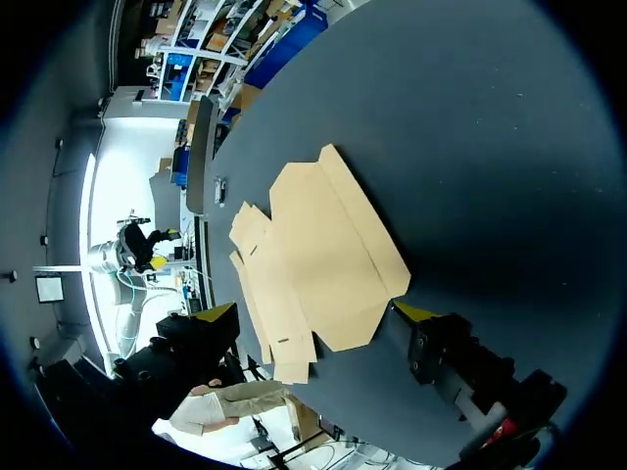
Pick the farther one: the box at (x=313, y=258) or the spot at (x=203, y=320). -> The box at (x=313, y=258).
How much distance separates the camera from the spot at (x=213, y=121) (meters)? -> Approximately 1.869 m.
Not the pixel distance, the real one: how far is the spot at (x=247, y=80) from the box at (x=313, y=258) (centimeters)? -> Approximately 262.4 cm.
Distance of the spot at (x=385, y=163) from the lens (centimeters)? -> Approximately 18.7 cm.
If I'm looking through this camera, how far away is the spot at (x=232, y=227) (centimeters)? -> Approximately 50.4 cm.
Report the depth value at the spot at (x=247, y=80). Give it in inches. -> Approximately 74.1 in.
